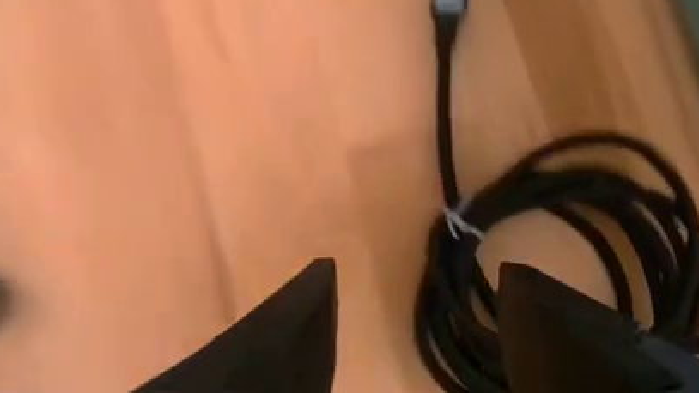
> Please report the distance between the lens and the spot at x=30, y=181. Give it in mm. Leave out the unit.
179
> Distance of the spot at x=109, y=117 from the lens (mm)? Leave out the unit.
180
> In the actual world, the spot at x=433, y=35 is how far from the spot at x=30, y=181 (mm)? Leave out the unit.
138
